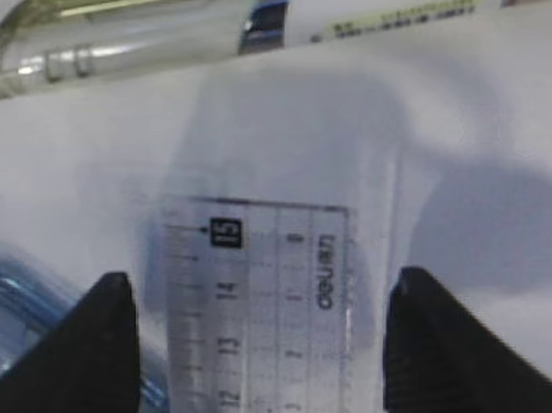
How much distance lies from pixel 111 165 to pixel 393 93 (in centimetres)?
5.0

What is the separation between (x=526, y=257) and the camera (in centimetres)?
12.5

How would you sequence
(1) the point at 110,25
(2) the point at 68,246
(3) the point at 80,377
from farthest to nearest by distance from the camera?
1. (2) the point at 68,246
2. (1) the point at 110,25
3. (3) the point at 80,377

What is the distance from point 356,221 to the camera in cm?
12.4

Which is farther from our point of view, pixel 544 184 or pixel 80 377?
pixel 544 184

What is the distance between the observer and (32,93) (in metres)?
0.12

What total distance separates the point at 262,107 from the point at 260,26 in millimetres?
16

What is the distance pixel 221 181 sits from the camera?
0.405 feet

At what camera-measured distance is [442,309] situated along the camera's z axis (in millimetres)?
102

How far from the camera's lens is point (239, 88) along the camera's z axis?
0.12m

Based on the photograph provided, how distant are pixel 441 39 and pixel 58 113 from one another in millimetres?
66

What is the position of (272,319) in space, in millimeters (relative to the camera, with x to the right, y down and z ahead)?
(-1, 18, 115)

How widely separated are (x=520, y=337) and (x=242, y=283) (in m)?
0.05

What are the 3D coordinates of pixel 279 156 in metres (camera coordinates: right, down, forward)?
(0.001, -0.009, 0.122)

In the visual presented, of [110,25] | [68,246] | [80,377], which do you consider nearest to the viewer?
[80,377]

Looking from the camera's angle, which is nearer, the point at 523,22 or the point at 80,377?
the point at 80,377

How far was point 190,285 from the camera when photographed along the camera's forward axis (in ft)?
0.37

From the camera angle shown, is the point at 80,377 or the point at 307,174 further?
the point at 307,174

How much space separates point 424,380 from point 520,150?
43mm

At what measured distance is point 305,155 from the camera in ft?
0.40

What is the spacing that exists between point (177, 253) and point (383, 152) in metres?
0.04

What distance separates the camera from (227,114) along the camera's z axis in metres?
0.12

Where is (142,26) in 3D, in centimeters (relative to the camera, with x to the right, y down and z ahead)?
(-2.1, -2.8, 10.8)
